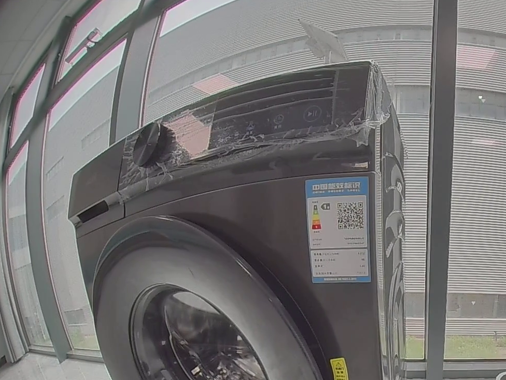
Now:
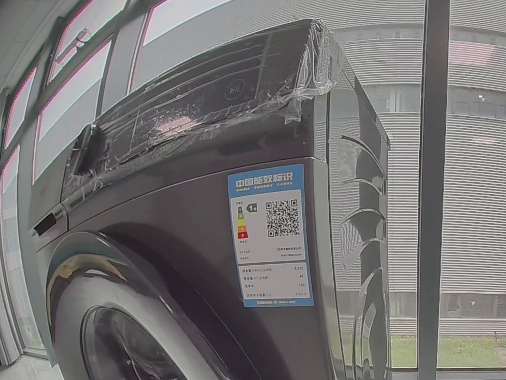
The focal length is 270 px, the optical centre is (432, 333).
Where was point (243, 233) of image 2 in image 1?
[316, 225]
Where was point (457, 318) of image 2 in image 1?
[458, 318]
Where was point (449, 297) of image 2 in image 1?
[451, 297]
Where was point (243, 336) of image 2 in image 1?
[307, 308]
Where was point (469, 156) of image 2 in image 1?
[471, 157]
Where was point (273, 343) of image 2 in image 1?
[333, 313]
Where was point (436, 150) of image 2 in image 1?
[444, 156]
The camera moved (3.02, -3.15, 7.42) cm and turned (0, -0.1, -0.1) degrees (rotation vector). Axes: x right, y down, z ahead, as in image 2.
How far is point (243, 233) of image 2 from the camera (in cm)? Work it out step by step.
In image 1: (316, 225)
Lens distortion: too large to triangulate
Depth by eye: about 17.7 cm
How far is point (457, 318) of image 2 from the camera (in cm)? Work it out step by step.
In image 1: (458, 318)
Lens distortion: small
Corrected for the turn = (458, 318) rotated by (0, 0.1, 0.1) degrees = (459, 318)
Disparity in x = 459 - 457 = 2 px, too small to triangulate
Depth by eye: about 106.8 cm
